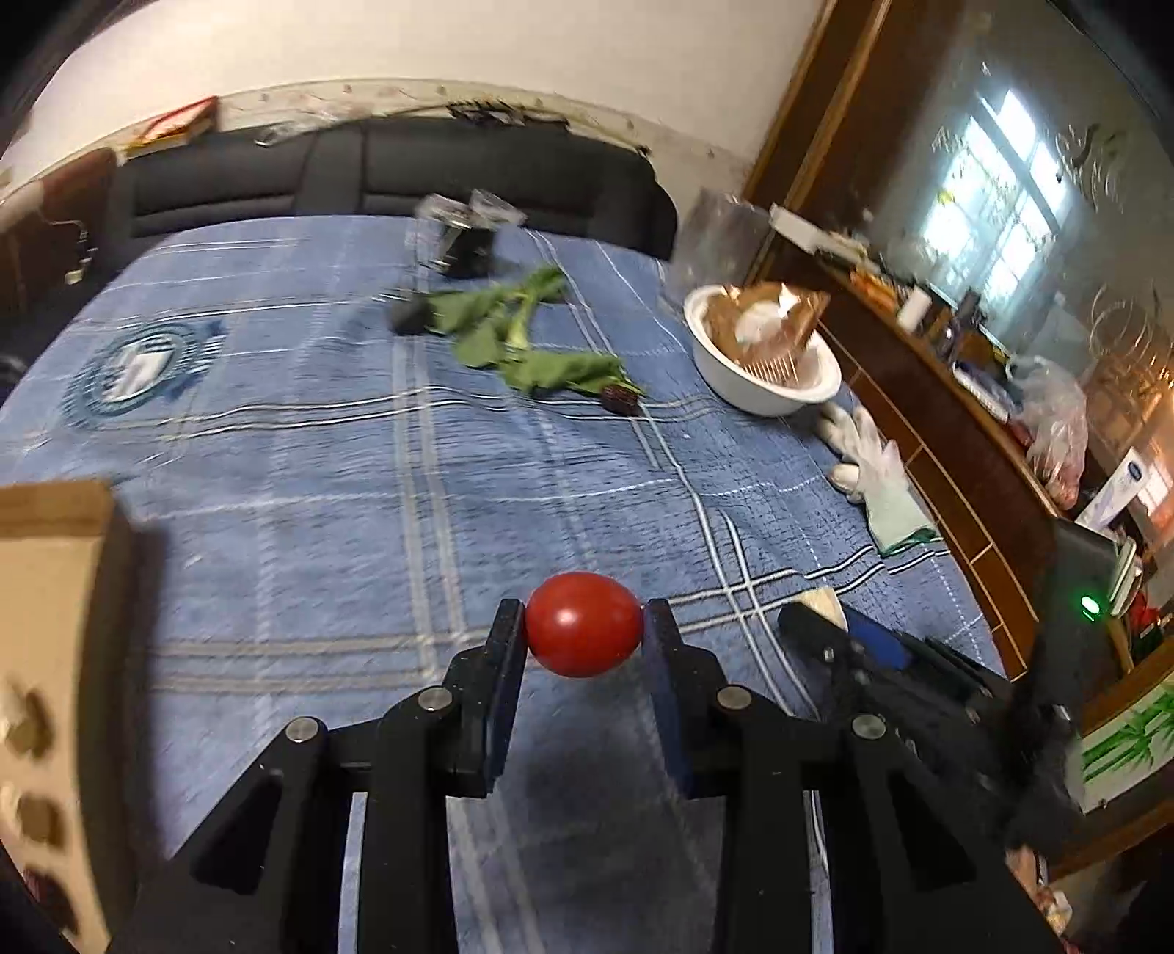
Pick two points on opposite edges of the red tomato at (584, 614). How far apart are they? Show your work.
Actual size: about 3.1 cm
Edges: (584, 571), (584, 678)
Apparent size = 678 - 571 = 107 px
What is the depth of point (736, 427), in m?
0.327
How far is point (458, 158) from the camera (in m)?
0.900
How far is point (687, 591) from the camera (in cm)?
22.5
